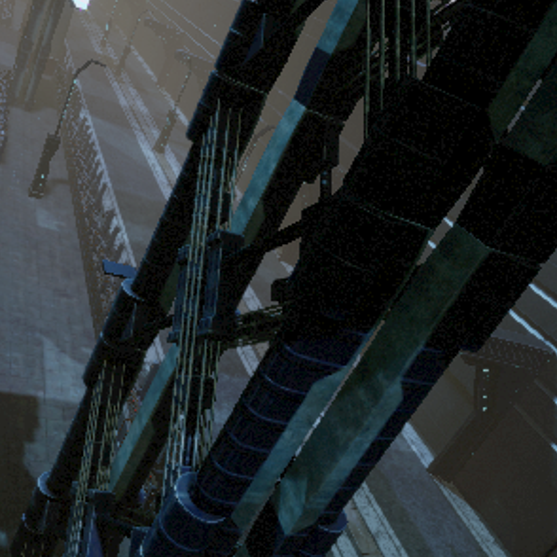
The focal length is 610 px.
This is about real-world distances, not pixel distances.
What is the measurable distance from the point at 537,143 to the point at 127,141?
32.5 meters

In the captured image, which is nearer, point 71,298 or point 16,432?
point 16,432

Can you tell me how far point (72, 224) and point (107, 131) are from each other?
13.6 metres

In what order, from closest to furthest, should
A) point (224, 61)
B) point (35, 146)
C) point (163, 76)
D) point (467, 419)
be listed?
point (224, 61)
point (467, 419)
point (35, 146)
point (163, 76)

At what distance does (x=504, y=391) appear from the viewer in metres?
17.7

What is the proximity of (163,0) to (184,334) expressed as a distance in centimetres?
6168

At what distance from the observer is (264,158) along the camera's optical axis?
606 centimetres

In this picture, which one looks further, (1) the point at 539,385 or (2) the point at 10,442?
(1) the point at 539,385

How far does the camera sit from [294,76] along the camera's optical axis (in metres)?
32.8

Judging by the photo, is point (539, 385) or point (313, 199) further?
point (313, 199)

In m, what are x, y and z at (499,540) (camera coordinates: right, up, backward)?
(5.68, -6.96, -18.00)

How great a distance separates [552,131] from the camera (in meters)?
3.47

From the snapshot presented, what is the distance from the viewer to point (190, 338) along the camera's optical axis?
4984 mm

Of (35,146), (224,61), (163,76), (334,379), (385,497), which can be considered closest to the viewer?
(334,379)

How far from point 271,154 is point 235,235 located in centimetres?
150

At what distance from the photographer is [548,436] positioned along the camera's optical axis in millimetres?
17354

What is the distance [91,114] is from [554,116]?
35.1m

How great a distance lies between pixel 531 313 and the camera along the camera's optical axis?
18.3 meters

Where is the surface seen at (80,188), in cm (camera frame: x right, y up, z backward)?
(-784, 357, -2272)

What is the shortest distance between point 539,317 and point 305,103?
1436 cm

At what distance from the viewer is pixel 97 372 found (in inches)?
253

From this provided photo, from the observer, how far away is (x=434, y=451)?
2037cm

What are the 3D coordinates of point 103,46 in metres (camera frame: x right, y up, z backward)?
(-17.21, 22.79, -56.07)
